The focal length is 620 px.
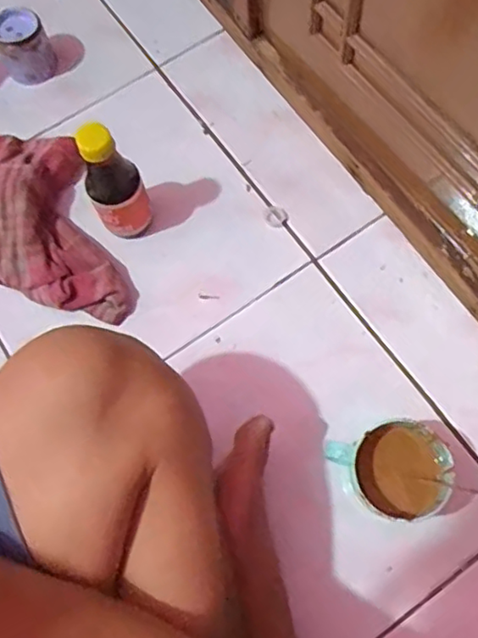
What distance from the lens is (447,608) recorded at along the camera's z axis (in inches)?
20.24

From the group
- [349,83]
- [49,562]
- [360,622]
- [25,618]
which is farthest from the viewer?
[349,83]

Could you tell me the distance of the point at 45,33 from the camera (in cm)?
74.5

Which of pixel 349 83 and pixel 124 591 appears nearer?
pixel 124 591

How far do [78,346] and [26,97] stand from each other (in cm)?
56.3

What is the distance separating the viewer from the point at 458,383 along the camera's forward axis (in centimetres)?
58.5

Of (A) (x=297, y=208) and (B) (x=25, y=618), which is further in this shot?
(A) (x=297, y=208)

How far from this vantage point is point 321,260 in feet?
2.072

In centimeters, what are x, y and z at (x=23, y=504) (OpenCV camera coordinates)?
(-12.7, 10.9, 36.8)

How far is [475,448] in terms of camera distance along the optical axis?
0.566 meters

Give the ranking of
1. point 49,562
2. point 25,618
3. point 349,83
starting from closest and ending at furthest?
1. point 25,618
2. point 49,562
3. point 349,83

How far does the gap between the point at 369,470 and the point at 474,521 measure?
4.83 inches

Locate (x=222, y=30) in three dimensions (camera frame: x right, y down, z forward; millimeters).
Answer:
(-20, -351, 743)

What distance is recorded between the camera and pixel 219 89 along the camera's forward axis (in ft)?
2.330

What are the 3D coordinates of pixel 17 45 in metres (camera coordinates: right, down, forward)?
(-0.272, -0.336, 0.753)

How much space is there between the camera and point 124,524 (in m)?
0.369

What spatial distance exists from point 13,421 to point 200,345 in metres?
0.247

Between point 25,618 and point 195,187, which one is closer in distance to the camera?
point 25,618

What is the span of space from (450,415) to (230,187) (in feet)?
1.061

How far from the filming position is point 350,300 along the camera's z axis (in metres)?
0.619

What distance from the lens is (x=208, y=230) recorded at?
64.5cm

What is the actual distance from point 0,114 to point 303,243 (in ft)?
1.632

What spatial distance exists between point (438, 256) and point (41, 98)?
22.88 inches
